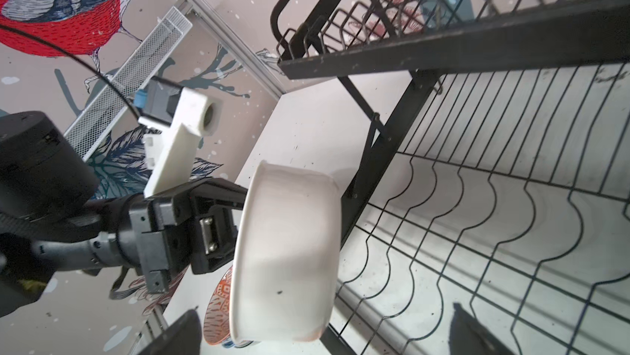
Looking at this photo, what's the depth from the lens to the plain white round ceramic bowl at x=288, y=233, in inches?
around 5.1 inches
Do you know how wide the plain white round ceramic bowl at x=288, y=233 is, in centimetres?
around 5.2 centimetres
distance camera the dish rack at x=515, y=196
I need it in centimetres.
around 26.8 centimetres
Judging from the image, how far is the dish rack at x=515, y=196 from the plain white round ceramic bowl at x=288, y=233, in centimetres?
around 26.1 centimetres
